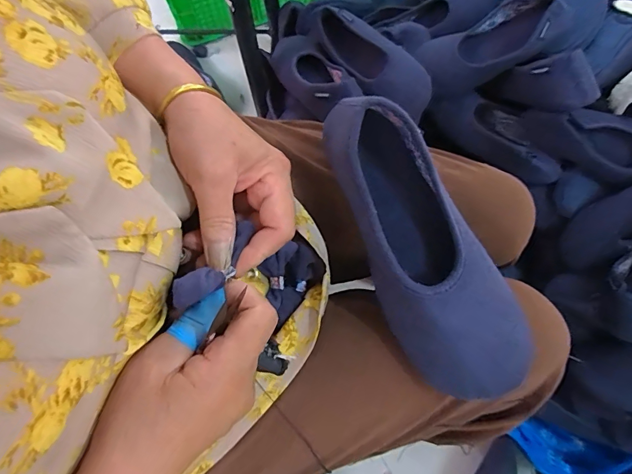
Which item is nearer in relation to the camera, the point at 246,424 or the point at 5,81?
the point at 5,81

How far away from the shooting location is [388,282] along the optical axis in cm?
31.1

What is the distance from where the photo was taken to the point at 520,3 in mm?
602

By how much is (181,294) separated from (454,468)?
0.72 metres

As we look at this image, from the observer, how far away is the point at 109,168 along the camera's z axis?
0.17 meters

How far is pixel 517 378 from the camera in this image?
0.963 ft

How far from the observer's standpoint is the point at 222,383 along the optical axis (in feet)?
0.70

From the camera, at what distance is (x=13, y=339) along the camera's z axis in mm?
148

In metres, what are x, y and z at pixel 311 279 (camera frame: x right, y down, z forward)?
(-0.005, 0.035, 0.349)

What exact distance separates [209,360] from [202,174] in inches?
4.14

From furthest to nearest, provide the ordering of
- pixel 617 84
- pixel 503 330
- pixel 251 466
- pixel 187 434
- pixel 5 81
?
pixel 617 84
pixel 251 466
pixel 503 330
pixel 187 434
pixel 5 81

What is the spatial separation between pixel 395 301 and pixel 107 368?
19.8cm

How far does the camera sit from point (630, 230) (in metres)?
0.62

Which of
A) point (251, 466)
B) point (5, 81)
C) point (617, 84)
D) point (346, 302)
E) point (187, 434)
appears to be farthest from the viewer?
point (617, 84)

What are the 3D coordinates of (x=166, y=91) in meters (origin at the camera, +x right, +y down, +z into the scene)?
(-0.101, -0.099, 0.259)

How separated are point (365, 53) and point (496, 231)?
0.39m

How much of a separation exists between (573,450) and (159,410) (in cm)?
80.4

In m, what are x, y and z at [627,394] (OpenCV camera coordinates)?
(0.447, 0.224, 0.615)

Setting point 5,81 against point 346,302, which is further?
point 346,302

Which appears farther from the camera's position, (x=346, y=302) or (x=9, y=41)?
(x=346, y=302)

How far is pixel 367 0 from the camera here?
0.88 m

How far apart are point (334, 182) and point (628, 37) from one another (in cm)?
59.2

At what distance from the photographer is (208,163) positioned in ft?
0.77
